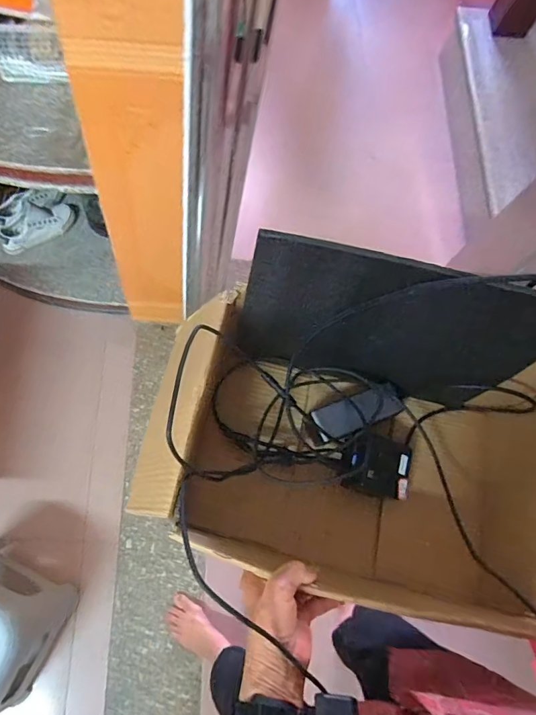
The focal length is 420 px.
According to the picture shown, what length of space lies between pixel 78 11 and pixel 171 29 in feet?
0.386

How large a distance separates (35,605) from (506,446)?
3.283ft

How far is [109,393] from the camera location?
1.694 meters

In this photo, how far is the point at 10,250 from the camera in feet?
4.025

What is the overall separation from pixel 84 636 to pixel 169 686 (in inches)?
13.37

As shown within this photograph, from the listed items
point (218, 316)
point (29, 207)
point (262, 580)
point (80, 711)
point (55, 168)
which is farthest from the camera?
point (29, 207)

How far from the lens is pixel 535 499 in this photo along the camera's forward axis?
611 mm

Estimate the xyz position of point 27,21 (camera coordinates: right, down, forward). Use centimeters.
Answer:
(-45.3, -61.0, 78.4)

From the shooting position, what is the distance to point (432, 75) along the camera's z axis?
5.377ft

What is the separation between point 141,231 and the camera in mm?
941

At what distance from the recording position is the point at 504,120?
1621 mm

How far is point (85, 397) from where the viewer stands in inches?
64.10

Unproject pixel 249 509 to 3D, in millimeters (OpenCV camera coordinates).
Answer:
(-32, 217, 573)

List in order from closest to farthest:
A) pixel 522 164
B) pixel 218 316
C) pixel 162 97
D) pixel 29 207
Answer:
pixel 218 316 < pixel 162 97 < pixel 29 207 < pixel 522 164

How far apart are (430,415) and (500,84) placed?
1457 mm

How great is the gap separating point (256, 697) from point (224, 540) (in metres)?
0.229

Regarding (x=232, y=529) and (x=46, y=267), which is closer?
(x=232, y=529)

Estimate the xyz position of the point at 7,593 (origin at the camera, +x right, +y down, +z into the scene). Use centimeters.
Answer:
(-58.4, 53.0, 80.4)

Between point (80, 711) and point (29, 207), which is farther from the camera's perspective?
point (29, 207)

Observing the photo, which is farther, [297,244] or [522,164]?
[522,164]

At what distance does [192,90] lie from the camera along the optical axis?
0.674 m

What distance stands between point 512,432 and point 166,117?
704mm

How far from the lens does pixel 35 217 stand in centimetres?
127.7
